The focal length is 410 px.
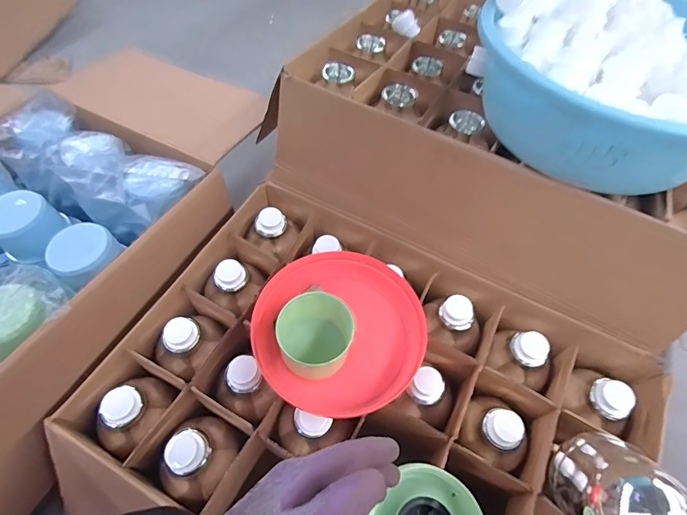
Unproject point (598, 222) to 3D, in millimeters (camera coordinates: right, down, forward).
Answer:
(368, -51, 591)

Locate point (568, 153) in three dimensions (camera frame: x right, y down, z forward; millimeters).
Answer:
(264, -122, 477)

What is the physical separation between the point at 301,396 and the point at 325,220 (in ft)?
0.97

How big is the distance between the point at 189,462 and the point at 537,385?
1.590ft

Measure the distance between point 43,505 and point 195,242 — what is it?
43.0 cm

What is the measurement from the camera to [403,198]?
65.9 centimetres

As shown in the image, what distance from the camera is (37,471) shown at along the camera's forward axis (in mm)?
568

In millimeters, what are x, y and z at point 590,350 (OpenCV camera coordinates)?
(374, 140, 624)

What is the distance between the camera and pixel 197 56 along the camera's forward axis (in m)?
1.32

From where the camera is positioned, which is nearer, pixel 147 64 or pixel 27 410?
pixel 27 410

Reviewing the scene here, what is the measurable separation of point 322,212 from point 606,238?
43.4 cm

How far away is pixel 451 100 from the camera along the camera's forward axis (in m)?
0.64

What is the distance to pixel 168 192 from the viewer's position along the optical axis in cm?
66.9

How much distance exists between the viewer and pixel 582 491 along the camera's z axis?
1.369 ft

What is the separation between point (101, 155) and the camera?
0.69 metres

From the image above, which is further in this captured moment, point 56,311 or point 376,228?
point 376,228

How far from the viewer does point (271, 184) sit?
73.8 cm

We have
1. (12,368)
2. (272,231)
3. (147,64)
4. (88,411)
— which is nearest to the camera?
(12,368)

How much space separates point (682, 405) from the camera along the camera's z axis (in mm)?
826

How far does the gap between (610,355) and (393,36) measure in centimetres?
65.2

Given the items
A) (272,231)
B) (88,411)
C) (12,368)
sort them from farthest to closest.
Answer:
(272,231)
(88,411)
(12,368)

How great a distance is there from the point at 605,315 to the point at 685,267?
0.12 meters

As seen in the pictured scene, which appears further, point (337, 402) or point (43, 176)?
point (43, 176)
